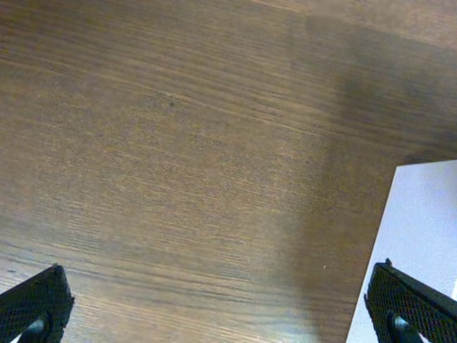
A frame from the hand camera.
is the box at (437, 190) more right than the gripper fingers
Yes or no?
Yes.
How far must the jaws travel forward to reach the level of the box? [millimeters]
112 mm.
